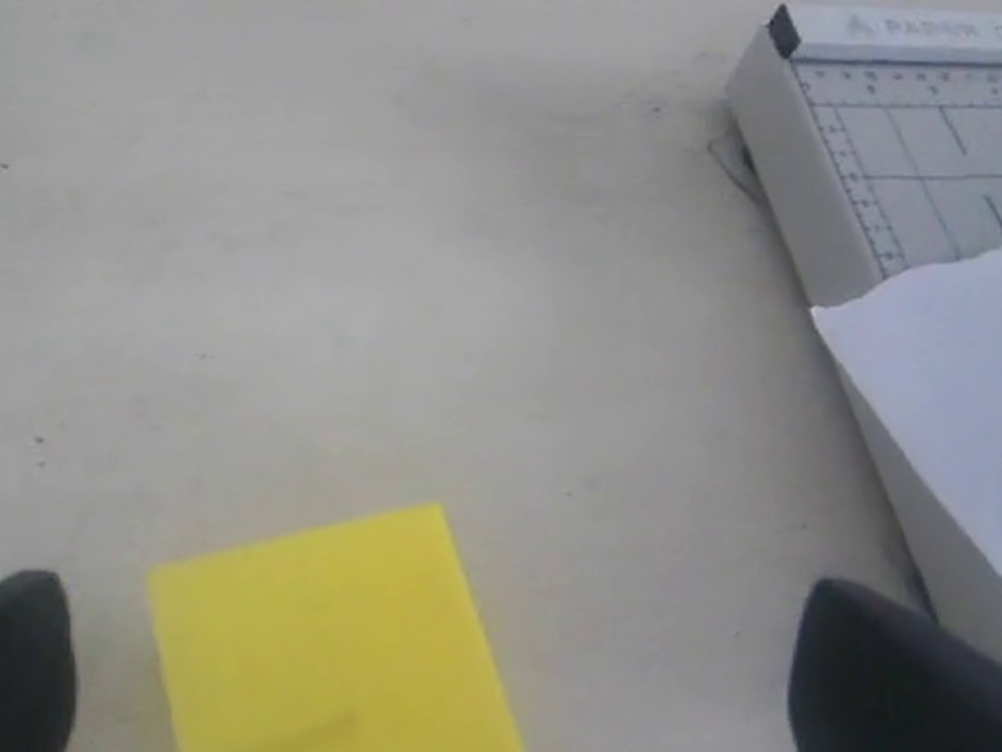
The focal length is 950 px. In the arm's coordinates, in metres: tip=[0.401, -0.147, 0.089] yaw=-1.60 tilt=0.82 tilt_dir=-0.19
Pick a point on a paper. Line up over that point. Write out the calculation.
Paper: at (346, 725)
Going straight down, the gripper lands at: (373, 730)
Error right in the picture: about -0.005 m
Error up in the picture: about 0.000 m
Picture right, in the arm's axes = (cos(yaw), sin(yaw)) = (cos(-1.60), sin(-1.60)) = (-0.029, -1.000)
Picture up, in the arm's axes = (-sin(yaw), cos(yaw)) = (1.000, -0.029)
Move = error right * picture right + error up * picture up = -0.005 * (-0.029, -1.000) + 0.000 * (1.000, -0.029) = (0.000, 0.005) m
Target = tip + move = (0.401, -0.147) + (0.000, 0.005) = (0.401, -0.142) m
Distance to move = sqrt(0.000^2 + 0.005^2) = 0.005 m
Lined up to begin with (within 0.02 m)? 0.005 < 0.02, so yes
